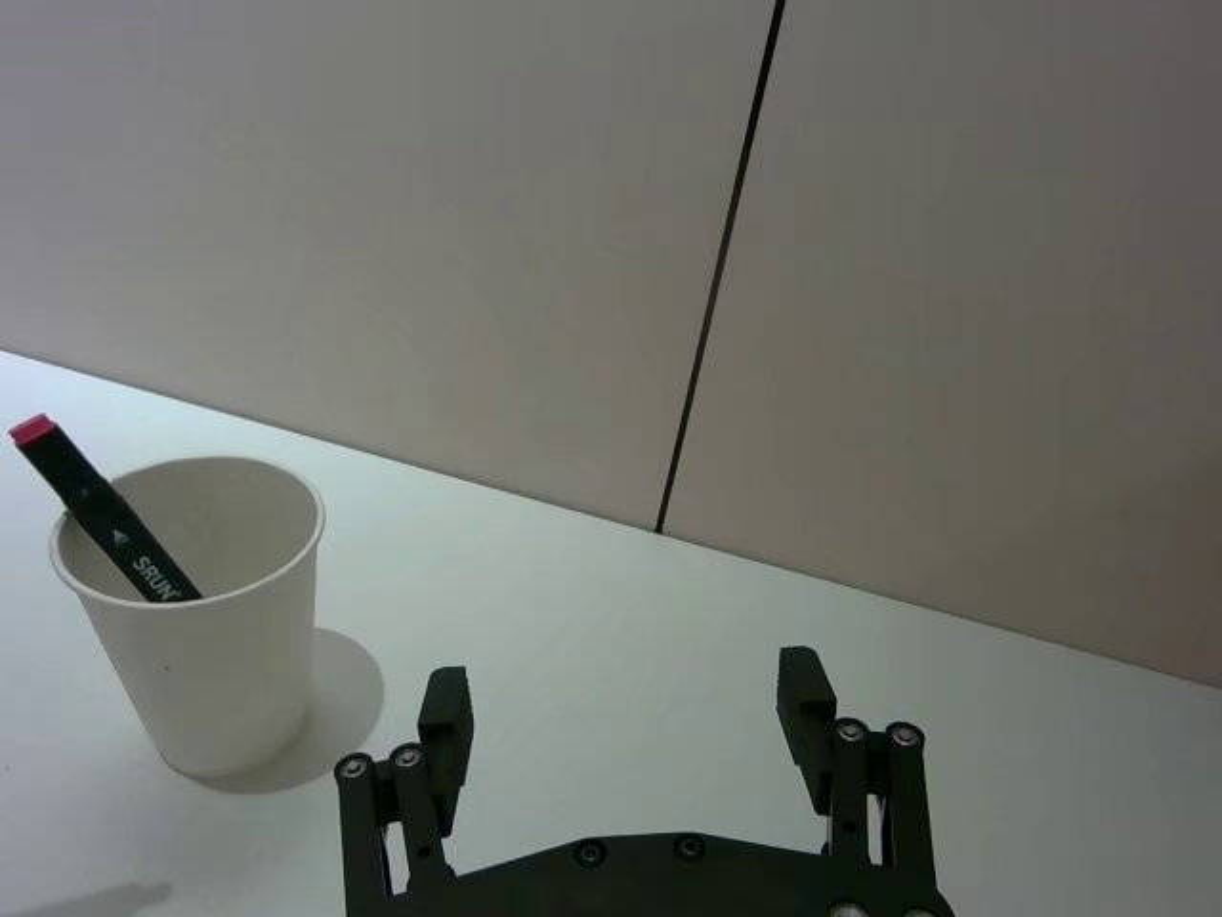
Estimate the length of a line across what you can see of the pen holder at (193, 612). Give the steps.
True size ≈ 13.2 cm
Edges: (150, 467), (301, 733)
Size in pixels = √((301 - 150)² + (733 - 467)²) = 306 px
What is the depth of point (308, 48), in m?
0.39
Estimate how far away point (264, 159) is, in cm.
43.0
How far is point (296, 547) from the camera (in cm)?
30.4
